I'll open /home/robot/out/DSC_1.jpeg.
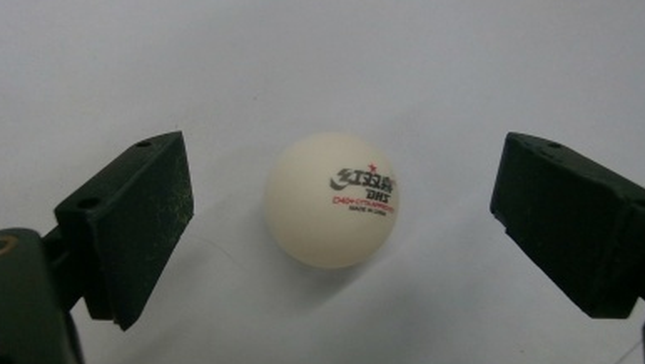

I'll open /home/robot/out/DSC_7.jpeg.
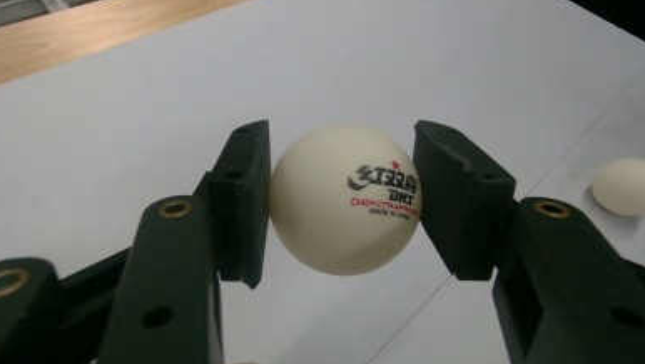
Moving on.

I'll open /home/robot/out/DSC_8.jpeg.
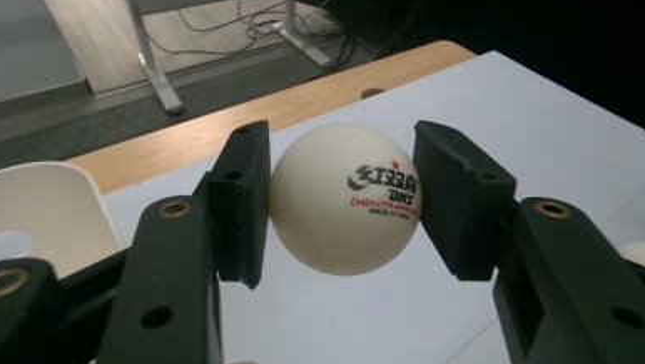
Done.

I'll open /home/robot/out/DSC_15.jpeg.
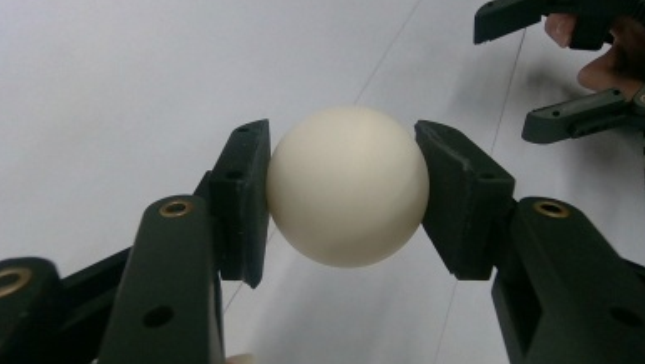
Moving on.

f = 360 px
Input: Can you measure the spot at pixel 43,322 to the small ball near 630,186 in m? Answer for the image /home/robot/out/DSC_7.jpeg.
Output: 0.311 m
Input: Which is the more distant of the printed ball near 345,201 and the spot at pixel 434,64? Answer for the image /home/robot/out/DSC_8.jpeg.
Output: the spot at pixel 434,64
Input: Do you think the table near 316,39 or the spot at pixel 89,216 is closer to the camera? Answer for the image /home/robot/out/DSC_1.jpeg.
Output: the spot at pixel 89,216
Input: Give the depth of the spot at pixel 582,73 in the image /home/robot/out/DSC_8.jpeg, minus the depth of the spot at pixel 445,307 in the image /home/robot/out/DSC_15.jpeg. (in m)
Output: 0.901 m
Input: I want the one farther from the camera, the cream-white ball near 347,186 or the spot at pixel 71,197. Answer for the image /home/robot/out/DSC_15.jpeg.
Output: the spot at pixel 71,197
